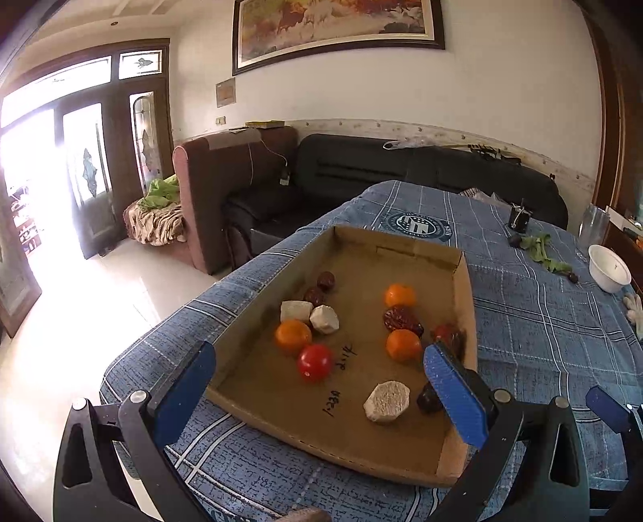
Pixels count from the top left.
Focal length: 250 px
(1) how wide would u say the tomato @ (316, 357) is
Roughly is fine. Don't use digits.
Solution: twenty-nine millimetres
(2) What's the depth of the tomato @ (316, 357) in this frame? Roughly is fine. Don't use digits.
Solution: one hundred eighty-seven millimetres
